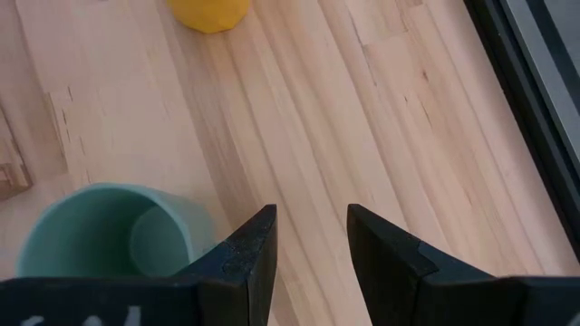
<question>If a robot asked for the rightmost of the green mug at (121, 230) and the yellow-dotted mug at (212, 16) picked the green mug at (121, 230), did it make a mistake?
1. yes
2. no</question>
<answer>1.</answer>
<question>Would the yellow-dotted mug at (212, 16) survive a crop that discards everything to the left of the gripper?
1. yes
2. no</question>
<answer>2.</answer>
<question>Reading the photo as a north-up map, which of the yellow-dotted mug at (212, 16) or the green mug at (121, 230) would you reach first when walking in from its northern edge?
1. the green mug
2. the yellow-dotted mug</question>
<answer>2.</answer>
